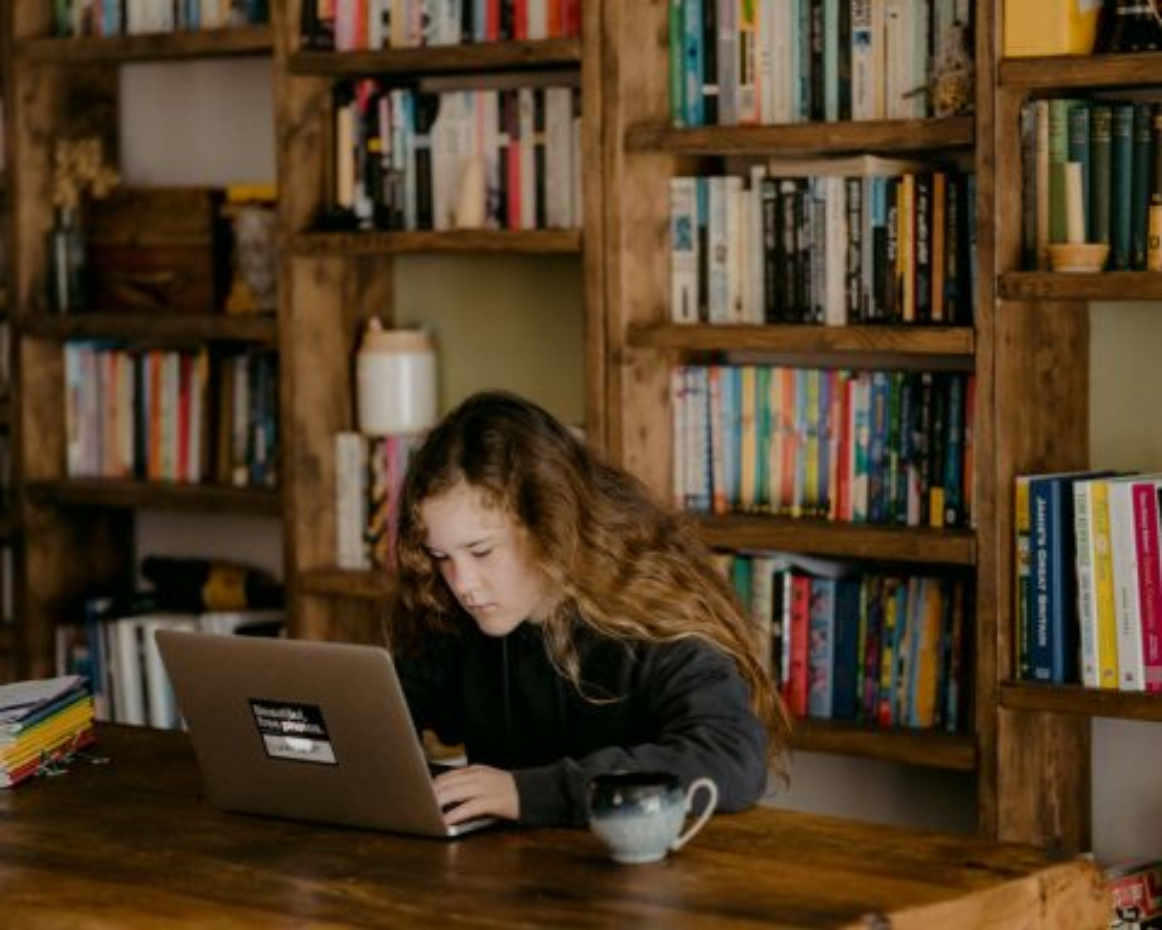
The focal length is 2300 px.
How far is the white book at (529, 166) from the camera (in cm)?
403.1
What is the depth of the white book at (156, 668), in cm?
459.4
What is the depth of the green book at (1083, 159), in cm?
340.6
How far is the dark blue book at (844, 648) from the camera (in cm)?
377.7
